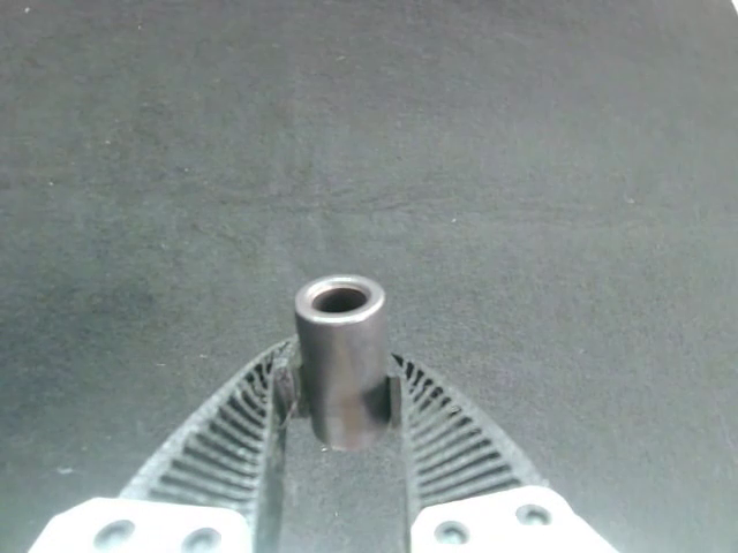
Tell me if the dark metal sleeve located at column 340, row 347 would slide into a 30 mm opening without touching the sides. yep
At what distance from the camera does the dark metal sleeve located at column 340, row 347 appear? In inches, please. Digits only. 4.4
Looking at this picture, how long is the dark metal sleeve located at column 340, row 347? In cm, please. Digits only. 4.2
